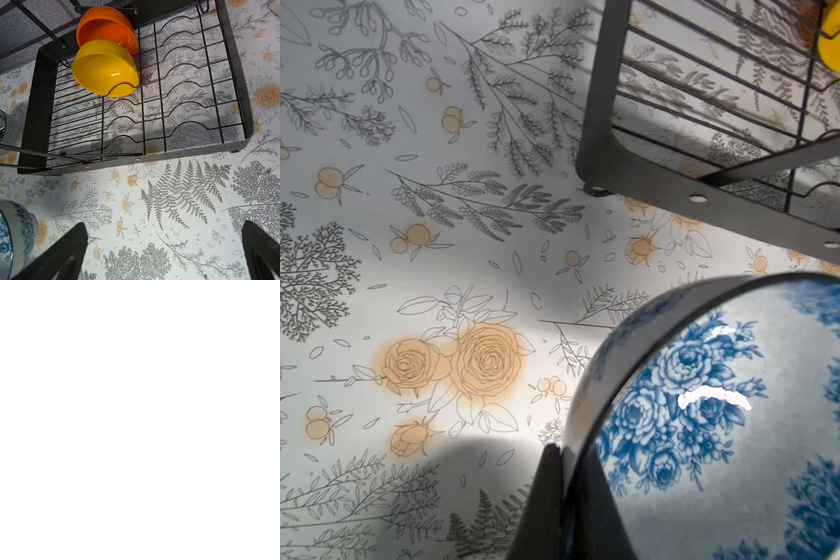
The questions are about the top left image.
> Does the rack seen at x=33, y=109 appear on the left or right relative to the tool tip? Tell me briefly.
Left, as far as I can tell.
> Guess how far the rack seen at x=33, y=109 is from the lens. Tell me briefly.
Depth: 33.5 cm.
